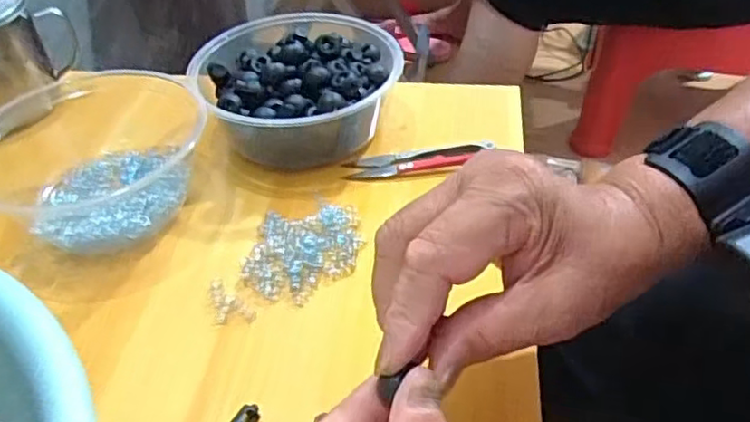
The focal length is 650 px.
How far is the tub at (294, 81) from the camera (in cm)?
45.9
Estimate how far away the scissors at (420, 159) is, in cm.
43.9
